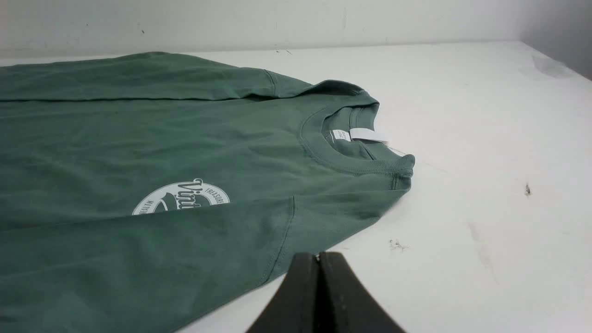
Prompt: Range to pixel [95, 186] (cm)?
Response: approx. 36.9 cm

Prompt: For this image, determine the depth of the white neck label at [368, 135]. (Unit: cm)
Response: approx. 49.3 cm

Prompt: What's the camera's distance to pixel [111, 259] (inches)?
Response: approx. 12.9 in

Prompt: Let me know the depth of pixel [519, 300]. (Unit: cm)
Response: approx. 29.9 cm

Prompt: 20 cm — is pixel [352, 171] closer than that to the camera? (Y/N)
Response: N

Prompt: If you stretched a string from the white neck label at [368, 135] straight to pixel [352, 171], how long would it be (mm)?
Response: approx. 83 mm

